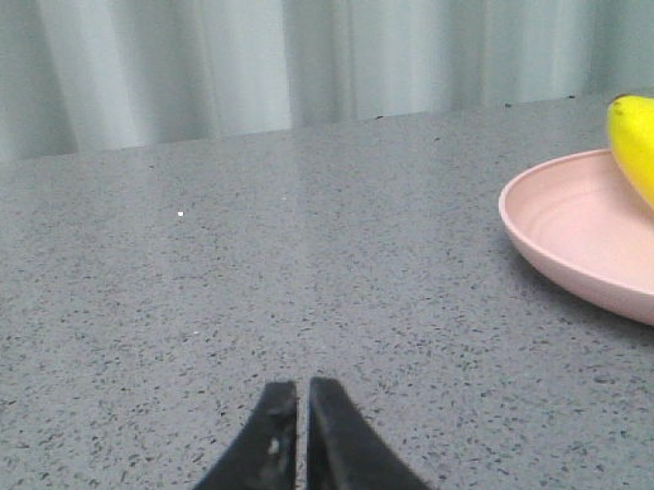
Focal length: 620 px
Robot, how far are your fingertips from the pink plate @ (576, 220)? Round it.
28 centimetres

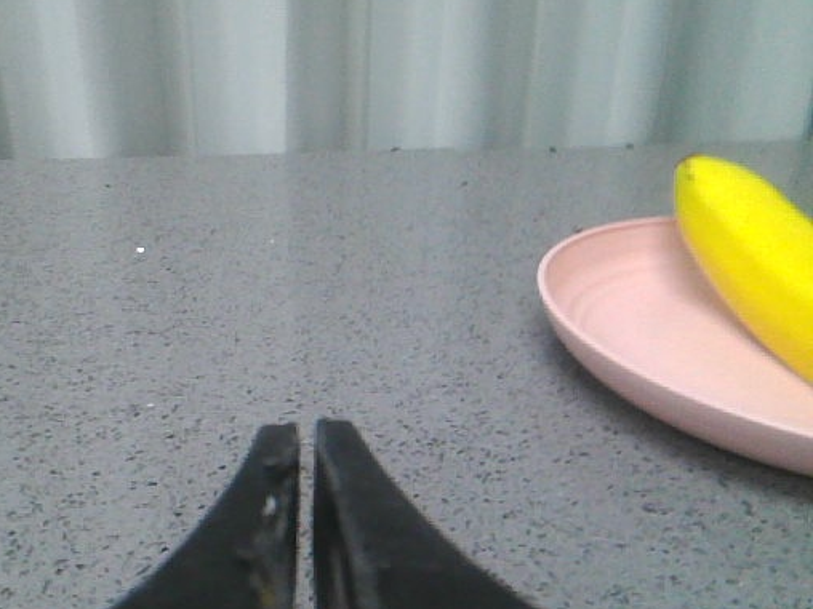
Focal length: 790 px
Robot, how far are your fingertips from the plate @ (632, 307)? Round it.
28 centimetres

